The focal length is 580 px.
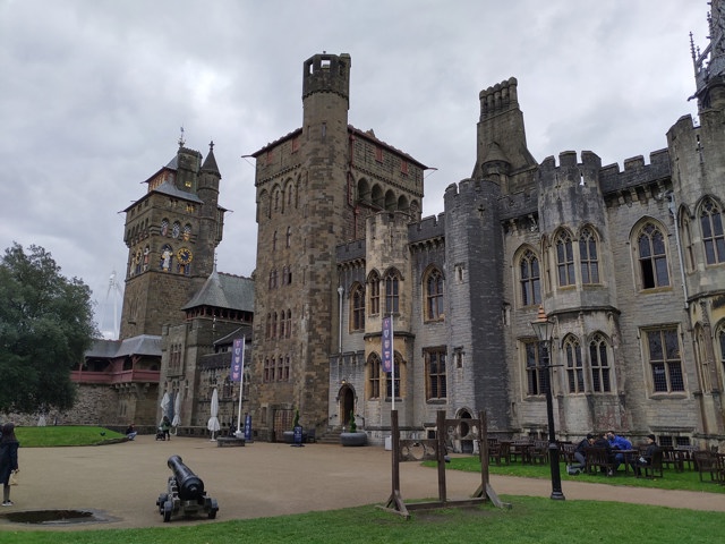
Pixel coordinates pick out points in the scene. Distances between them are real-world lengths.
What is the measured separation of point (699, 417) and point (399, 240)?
17.2m

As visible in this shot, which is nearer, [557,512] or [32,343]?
[557,512]

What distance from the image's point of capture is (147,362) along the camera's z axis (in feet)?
198

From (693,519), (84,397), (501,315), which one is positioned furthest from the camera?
(84,397)

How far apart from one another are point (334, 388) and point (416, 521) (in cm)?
2491

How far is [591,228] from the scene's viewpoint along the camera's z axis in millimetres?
24750

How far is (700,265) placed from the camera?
21.1 meters

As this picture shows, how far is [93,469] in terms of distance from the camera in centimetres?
1877

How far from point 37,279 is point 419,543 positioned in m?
45.5

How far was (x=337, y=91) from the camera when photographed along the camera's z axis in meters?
39.6

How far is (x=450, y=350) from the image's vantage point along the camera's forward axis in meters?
28.2

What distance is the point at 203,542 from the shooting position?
8.21 metres

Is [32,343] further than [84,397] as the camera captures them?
No

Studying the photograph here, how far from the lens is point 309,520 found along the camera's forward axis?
387 inches

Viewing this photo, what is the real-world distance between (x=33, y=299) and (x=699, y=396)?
44.0 m

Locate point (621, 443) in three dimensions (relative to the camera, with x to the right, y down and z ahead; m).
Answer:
(8.03, 5.33, 17.91)

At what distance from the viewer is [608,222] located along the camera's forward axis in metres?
25.2

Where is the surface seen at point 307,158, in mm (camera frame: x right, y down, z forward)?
(-3693, -7653, 38781)

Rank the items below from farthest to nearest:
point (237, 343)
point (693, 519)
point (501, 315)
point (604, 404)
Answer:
point (237, 343), point (501, 315), point (604, 404), point (693, 519)

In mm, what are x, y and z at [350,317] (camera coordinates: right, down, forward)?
(-736, 2838, 35688)

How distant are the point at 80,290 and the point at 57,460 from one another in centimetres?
2734

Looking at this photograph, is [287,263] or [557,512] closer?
[557,512]

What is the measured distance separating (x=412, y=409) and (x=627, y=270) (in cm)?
1315
